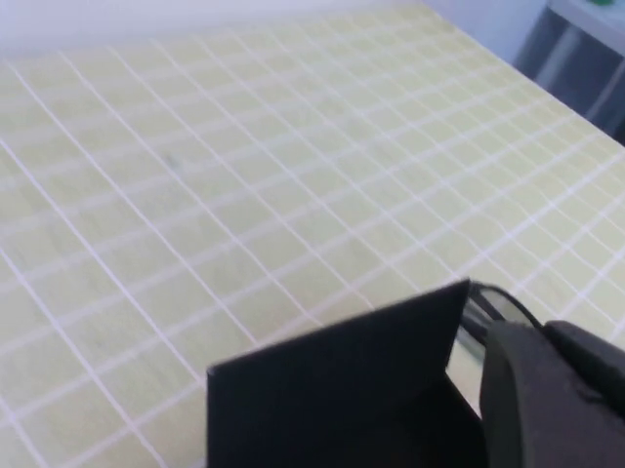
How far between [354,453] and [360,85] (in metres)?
0.467

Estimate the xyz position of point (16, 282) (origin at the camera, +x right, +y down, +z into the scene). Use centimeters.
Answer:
(-18.6, 2.5, 37.8)

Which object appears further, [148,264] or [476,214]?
[476,214]

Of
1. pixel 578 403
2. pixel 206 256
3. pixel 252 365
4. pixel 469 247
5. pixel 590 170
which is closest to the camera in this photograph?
pixel 578 403

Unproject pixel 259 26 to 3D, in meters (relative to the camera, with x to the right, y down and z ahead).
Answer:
(-0.061, -0.267, 0.731)

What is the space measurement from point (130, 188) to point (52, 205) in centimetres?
5.9

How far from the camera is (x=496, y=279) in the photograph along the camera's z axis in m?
0.497

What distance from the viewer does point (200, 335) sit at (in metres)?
0.379

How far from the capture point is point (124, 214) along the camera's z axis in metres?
0.447

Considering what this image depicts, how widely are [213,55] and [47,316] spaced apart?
1.281ft

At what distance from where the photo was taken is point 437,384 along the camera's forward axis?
1.214 feet

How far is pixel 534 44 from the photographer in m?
1.304

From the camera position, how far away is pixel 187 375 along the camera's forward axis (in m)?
0.357

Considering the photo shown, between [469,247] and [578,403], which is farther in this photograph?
[469,247]

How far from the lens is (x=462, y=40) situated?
0.860m

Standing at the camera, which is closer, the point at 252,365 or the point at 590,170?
the point at 252,365

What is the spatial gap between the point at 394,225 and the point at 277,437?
0.253m

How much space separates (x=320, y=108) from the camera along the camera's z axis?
62.4 centimetres

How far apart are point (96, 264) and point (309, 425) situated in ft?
0.619

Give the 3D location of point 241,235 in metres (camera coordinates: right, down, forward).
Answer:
(-0.052, -0.005, 0.453)

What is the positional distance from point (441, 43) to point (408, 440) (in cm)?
64.2

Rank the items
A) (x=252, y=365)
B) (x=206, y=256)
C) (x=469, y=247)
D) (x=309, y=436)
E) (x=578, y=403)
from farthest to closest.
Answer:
(x=469, y=247)
(x=206, y=256)
(x=309, y=436)
(x=252, y=365)
(x=578, y=403)

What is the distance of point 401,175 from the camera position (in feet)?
1.882
